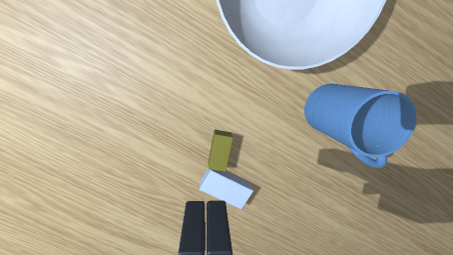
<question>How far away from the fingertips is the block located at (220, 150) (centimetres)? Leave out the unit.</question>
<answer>18.8</answer>
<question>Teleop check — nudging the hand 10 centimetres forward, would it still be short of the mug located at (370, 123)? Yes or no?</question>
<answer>yes</answer>
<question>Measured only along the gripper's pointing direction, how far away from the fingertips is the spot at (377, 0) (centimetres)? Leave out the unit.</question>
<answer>16.7</answer>
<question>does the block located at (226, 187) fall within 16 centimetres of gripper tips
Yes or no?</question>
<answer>no</answer>
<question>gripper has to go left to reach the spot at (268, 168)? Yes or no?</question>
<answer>no</answer>
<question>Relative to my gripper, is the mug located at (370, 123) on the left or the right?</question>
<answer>right</answer>
